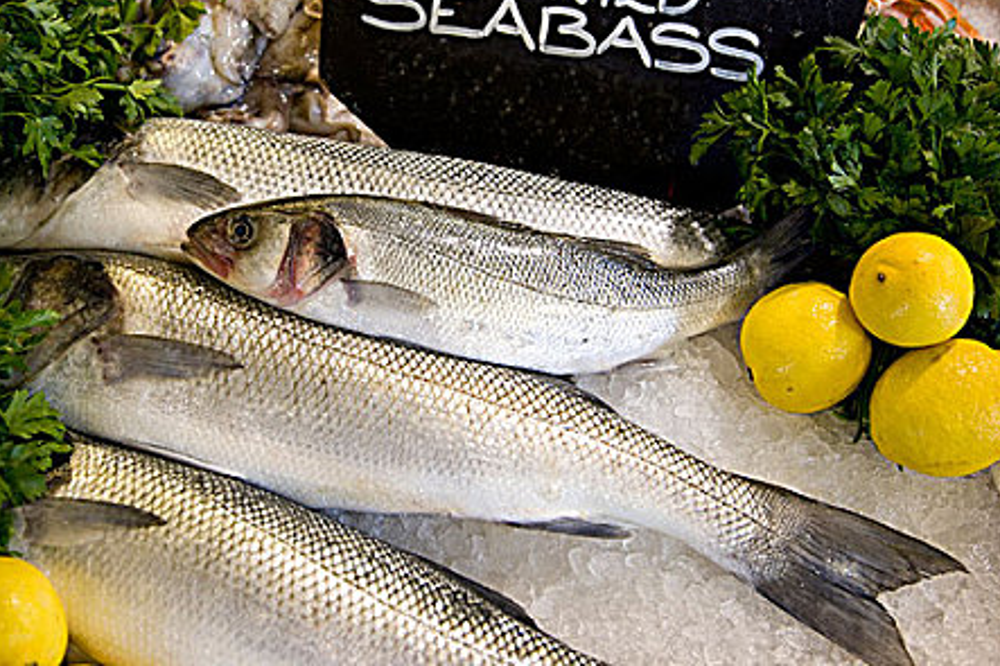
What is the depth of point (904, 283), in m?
0.62
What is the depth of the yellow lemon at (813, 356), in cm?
64.2
